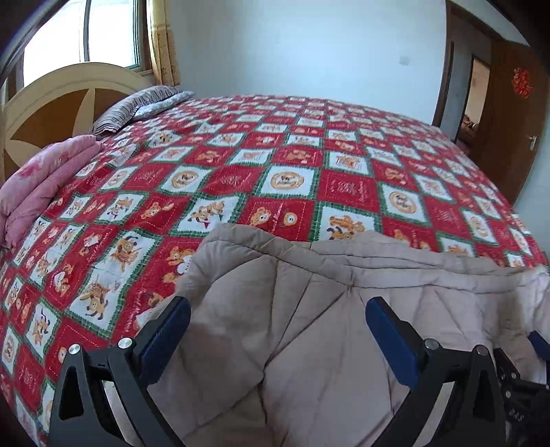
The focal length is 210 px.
Prompt: What's the camera's distance to the surface at x=185, y=110? No need to be exact.
Response: 83 cm.

Prompt: What's the camera's distance to the surface at x=191, y=127? No need to be exact.
Response: 56 cm.

Prompt: What's the camera's distance to the surface at x=136, y=172? No need to be exact.
Response: 37 cm.

Prompt: What's the camera's distance to the surface at x=334, y=103? No need to be exact.
Response: 89 cm.

Prompt: What's the camera's distance to the surface at x=106, y=175? No need to be exact.
Response: 39 cm.

